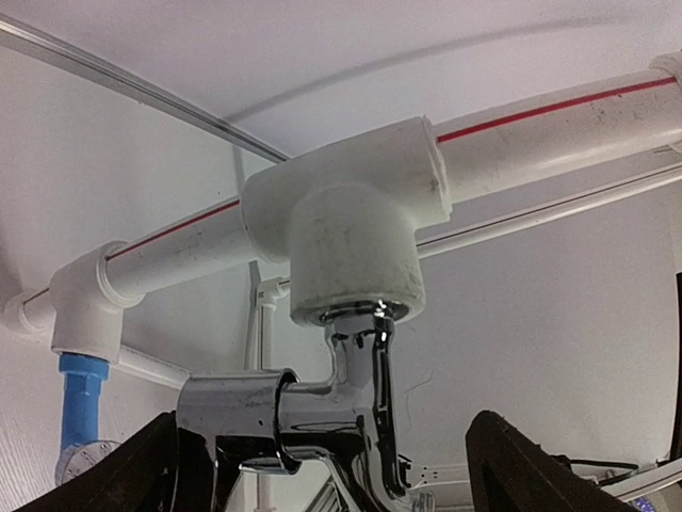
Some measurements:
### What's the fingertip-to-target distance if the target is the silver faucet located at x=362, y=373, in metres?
The silver faucet located at x=362, y=373 is 0.021 m away.

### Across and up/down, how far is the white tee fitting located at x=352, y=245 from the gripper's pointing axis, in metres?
Shift 0.005 m to the right and 0.047 m up.

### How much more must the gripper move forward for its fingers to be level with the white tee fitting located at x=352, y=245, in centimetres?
2.5 cm more.

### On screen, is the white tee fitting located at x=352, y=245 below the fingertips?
No.

